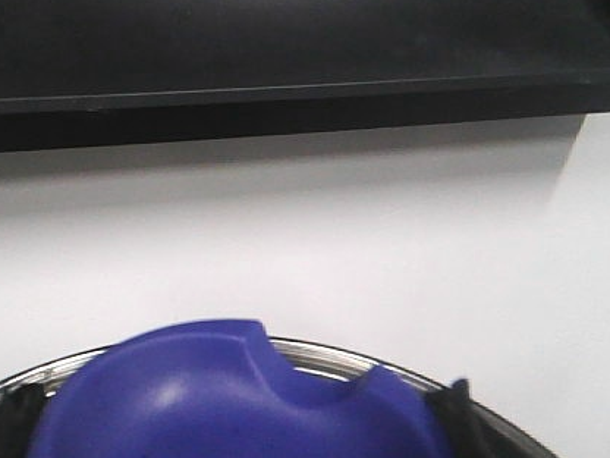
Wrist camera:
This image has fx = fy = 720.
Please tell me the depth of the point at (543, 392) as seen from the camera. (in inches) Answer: 20.6 in.
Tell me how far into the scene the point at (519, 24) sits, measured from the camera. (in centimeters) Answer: 39.9 cm.
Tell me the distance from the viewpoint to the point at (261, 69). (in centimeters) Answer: 33.7 cm.
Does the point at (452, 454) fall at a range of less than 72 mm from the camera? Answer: No.
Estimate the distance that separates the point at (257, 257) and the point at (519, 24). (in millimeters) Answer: 190 mm.
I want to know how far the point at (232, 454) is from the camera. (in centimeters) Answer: 10.6 cm.
